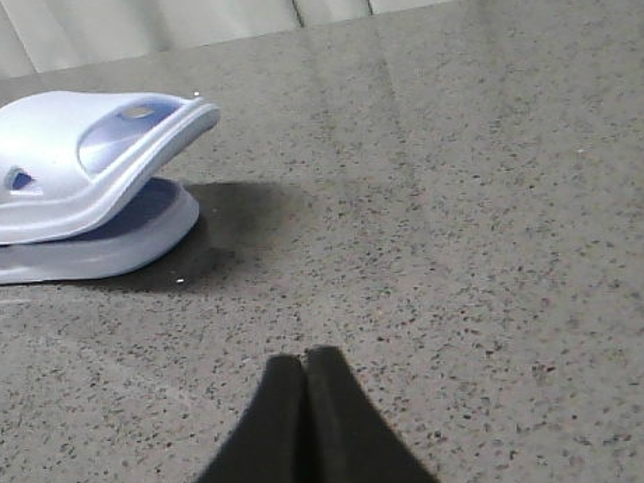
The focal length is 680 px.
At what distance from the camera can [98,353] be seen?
33.6 cm

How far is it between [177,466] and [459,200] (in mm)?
183

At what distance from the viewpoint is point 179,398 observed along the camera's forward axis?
0.29 m

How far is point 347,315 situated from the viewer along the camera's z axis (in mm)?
303

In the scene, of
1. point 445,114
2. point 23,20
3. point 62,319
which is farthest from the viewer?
point 23,20

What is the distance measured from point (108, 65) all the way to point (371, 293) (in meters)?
0.57

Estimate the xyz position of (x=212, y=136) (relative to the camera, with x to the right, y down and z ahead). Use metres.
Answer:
(-0.083, -0.079, 0.510)

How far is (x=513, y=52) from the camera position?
0.46 metres

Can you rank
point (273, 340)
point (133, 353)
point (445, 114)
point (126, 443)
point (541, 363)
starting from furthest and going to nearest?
point (445, 114) > point (133, 353) > point (273, 340) > point (126, 443) > point (541, 363)

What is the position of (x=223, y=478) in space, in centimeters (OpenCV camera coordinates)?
(-1.1, 2.6, 7.8)

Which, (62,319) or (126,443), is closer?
(126,443)

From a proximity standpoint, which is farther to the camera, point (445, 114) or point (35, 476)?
point (445, 114)

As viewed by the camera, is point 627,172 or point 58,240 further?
point 58,240

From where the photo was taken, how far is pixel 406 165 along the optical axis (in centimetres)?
38.9

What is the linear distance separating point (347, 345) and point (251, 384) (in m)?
0.04

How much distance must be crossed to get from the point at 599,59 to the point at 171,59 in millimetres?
440

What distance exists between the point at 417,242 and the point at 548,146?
0.09 metres

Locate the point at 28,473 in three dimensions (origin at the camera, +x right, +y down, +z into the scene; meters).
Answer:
(-0.121, 0.095, 0.285)

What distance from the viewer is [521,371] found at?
0.25m

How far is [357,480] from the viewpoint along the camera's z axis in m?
0.08

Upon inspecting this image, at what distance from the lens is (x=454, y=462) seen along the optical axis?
230mm

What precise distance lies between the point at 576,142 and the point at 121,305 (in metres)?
0.25

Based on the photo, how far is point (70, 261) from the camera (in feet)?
1.25
